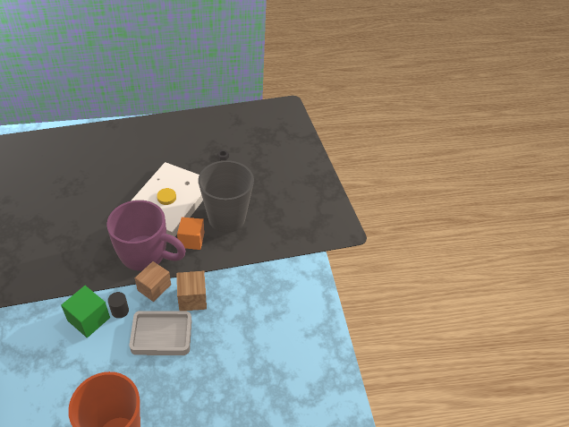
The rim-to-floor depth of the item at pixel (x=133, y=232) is 2.5 in.
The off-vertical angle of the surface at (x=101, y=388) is 7°.
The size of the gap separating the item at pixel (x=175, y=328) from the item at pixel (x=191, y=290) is 0.3 in.
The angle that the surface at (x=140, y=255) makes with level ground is 86°.
